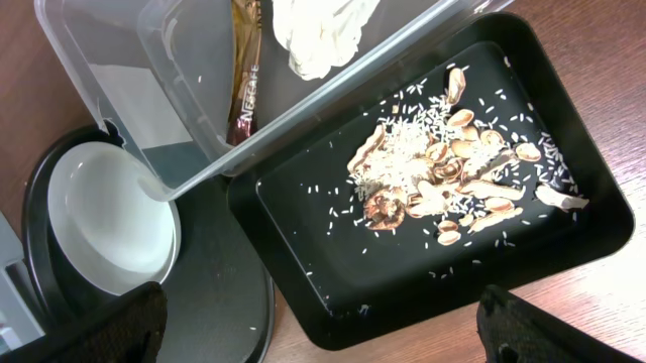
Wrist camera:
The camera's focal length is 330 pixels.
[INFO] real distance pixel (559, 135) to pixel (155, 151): 317 mm
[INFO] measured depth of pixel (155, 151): 267 mm
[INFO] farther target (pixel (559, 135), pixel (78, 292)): pixel (78, 292)
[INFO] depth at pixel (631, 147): 241 mm
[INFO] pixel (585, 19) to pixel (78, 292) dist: 630 mm
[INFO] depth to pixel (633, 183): 245 mm
